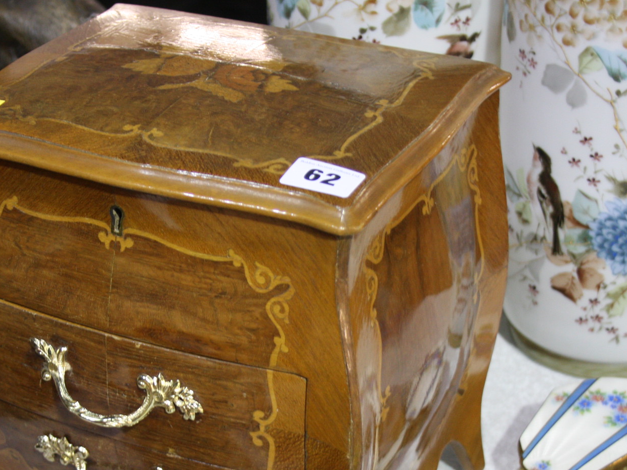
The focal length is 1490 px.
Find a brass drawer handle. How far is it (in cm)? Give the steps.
Position in the image: (146, 382)
Edge pixels: (43, 372), (202, 411)
Span in pixels = sqrt((202 - 43)^2 + (411 - 372)^2) = 164 px
Actual span ≈ 9.0 cm
Distance from the camera = focal length * actual span / span in pixels = 1490 * 9.0 / 164 = 81.8 cm
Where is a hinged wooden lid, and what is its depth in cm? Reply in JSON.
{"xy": [217, 113], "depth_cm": 81.7}
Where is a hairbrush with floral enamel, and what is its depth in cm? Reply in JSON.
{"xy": [568, 466], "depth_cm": 99.4}
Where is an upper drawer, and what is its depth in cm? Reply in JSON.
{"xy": [111, 386], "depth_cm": 84.0}
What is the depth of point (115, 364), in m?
0.831
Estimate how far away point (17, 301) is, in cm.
85.3
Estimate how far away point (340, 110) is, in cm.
82.0
